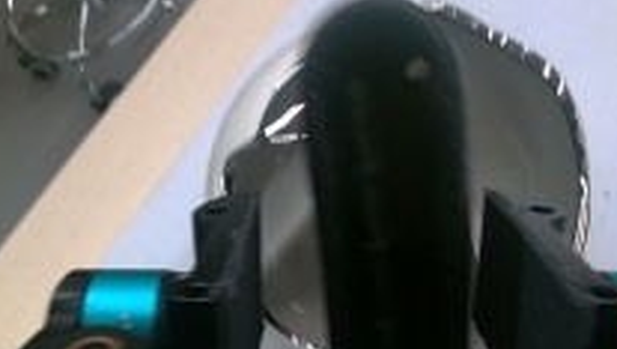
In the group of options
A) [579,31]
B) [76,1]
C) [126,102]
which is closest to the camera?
[579,31]

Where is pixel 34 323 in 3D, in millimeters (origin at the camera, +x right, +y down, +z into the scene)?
(-148, 81, 344)

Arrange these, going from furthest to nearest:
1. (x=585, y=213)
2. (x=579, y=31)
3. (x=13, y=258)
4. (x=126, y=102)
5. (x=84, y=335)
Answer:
(x=126, y=102), (x=13, y=258), (x=579, y=31), (x=585, y=213), (x=84, y=335)

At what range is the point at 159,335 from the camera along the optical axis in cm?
8.4

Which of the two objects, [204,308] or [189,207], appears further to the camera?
[189,207]

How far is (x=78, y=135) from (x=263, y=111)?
1082 millimetres

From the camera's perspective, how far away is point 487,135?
0.23 m

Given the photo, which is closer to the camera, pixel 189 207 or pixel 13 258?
pixel 189 207

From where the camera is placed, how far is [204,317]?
80 millimetres

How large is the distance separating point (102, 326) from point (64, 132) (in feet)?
4.01

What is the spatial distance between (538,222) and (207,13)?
354 millimetres

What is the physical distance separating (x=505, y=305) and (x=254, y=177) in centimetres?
12.0

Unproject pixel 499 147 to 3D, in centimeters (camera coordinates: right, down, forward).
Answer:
(6.8, -0.9, 23.2)

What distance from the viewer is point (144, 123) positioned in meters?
0.39

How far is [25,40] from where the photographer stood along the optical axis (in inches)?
49.53

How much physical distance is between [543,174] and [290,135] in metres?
0.09

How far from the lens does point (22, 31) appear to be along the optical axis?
1.34 metres

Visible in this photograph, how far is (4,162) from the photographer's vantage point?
1229 millimetres

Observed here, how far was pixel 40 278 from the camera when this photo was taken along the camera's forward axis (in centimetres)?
35.8

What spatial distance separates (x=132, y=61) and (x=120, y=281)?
121.8 cm

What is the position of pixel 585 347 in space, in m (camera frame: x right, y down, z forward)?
(0.033, 0.020, 0.074)

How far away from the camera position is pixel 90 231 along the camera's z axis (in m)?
0.36

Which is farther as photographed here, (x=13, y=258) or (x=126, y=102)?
(x=126, y=102)
